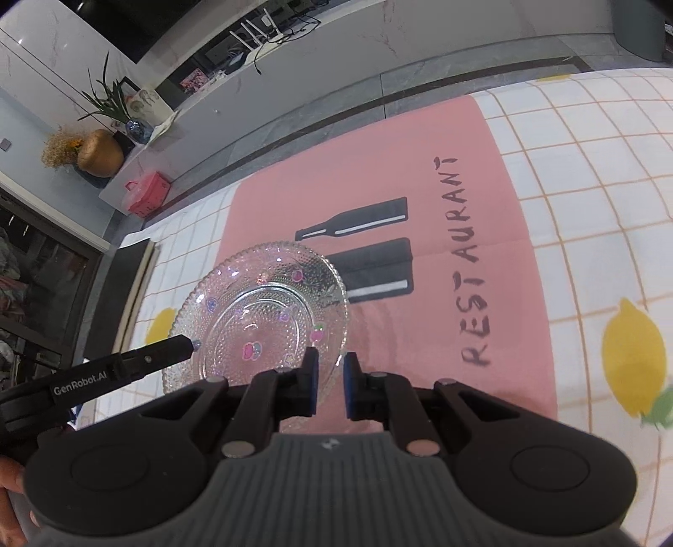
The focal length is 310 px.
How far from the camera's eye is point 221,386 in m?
0.086

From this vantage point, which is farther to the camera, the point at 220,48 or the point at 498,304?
the point at 220,48

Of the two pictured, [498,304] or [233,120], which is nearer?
[498,304]

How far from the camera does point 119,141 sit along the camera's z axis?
1637mm

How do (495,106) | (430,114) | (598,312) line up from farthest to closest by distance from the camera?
(430,114), (495,106), (598,312)

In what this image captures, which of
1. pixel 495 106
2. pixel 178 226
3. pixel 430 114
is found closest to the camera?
pixel 495 106

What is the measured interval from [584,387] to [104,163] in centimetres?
236.4

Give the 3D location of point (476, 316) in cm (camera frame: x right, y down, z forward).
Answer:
(8.7, 2.0, 17.5)

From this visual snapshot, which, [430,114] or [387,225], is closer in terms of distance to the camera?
[387,225]

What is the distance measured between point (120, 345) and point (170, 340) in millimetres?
269

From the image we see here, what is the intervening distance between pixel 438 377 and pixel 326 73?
1.311 metres

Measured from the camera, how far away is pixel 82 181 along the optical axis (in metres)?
1.783

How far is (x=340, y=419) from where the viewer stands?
0.171 m

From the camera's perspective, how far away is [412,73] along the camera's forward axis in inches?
39.14

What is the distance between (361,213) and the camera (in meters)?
0.254

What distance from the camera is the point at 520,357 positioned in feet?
0.496

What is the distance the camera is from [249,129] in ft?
4.535

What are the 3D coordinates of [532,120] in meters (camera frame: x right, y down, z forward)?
(0.172, -0.139, 0.203)

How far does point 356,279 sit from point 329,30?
118.2 centimetres

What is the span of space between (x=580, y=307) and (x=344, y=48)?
126.3cm

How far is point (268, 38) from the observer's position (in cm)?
106.8

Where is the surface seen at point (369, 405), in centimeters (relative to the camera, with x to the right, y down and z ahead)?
(1.2, 3.7, 9.1)

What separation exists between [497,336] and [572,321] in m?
0.048
